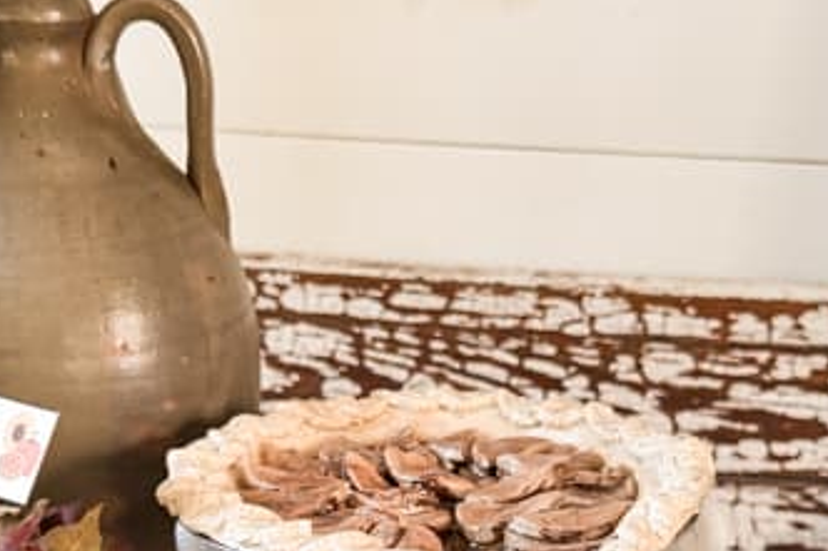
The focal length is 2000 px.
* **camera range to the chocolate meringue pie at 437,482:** 92.4 cm
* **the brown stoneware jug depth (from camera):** 93.7 cm
